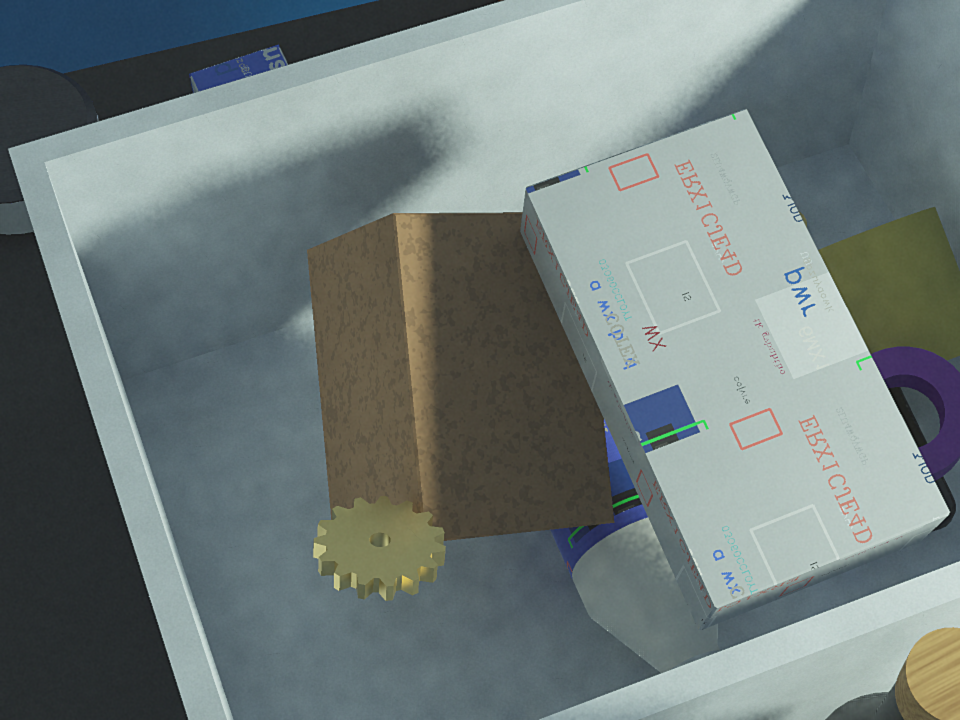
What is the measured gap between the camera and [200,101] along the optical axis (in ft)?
2.338

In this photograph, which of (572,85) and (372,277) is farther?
(572,85)

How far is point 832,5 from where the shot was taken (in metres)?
0.806

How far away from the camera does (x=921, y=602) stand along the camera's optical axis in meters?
0.601

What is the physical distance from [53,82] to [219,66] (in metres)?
0.086

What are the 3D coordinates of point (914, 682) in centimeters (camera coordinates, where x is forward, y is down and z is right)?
(52.2, 9.3, 12.5)

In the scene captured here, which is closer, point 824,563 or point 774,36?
point 824,563

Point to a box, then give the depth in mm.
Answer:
[453,378], 686 mm

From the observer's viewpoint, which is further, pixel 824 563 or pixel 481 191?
pixel 481 191

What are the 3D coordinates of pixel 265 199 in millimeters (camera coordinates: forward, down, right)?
(769, -68, -91)

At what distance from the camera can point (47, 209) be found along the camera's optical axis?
686 millimetres

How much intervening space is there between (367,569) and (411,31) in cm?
22.5

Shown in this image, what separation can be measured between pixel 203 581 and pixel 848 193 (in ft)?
1.201

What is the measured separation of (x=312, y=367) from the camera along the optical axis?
844mm

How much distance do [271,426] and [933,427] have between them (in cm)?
30.2

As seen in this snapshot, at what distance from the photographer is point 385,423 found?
697 millimetres

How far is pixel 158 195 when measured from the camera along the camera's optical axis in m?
0.740

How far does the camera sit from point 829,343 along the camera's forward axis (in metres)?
0.654

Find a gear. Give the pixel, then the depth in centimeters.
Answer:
[379,548], 65.2 centimeters
